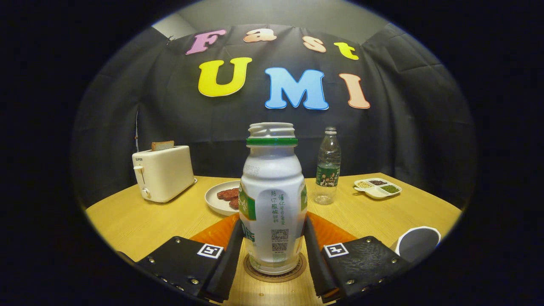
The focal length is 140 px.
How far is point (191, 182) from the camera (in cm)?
35.8
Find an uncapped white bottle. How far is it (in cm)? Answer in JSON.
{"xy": [272, 199], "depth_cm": 9.0}
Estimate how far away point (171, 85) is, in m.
0.525
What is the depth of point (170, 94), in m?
0.537
